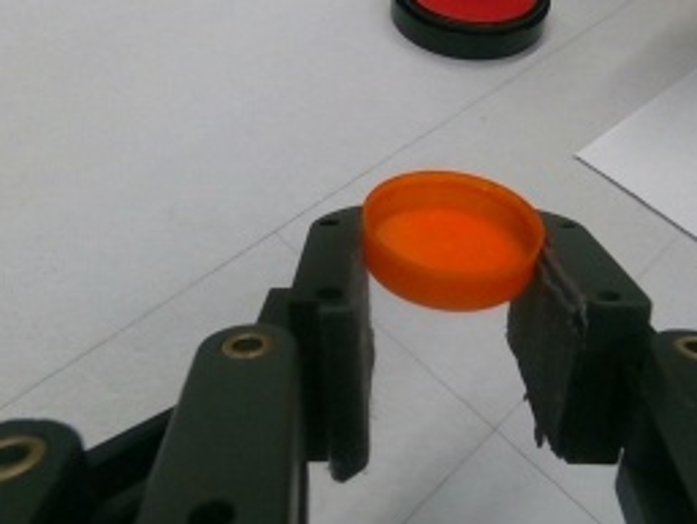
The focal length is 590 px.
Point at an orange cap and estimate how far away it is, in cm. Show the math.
Pixel: (451, 240)
Edges: (364, 241), (543, 241)
Apparent span = 543 − 364 = 179 px
Real span ≈ 3.1 cm
Depth = focal length × real span ÷ apparent span = 590 × 3.1 ÷ 179 = 10.2 cm
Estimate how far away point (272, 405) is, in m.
0.07
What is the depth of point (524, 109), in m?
0.23
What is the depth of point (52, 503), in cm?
5.5
